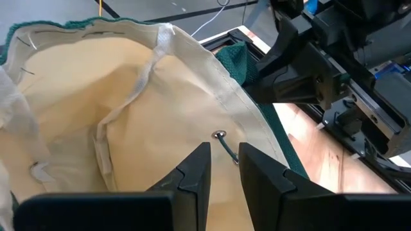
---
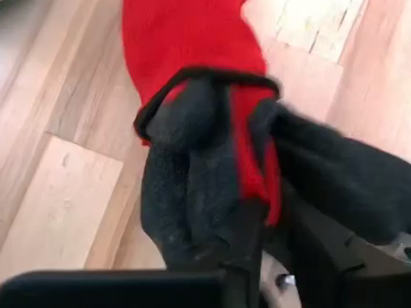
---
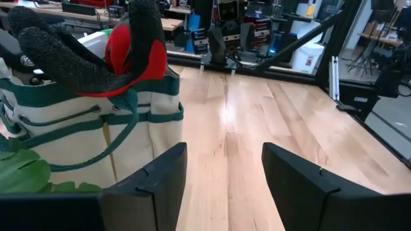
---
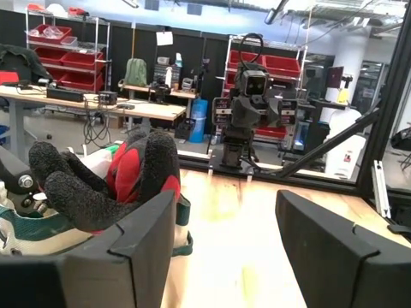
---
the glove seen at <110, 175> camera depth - 27 cm.
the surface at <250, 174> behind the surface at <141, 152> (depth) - 51 cm.
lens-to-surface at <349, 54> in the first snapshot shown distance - 15 cm.
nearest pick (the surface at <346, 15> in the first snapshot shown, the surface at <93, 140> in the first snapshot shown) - The surface at <346, 15> in the first snapshot shown.
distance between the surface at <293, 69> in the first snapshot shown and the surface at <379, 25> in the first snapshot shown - 6 cm.
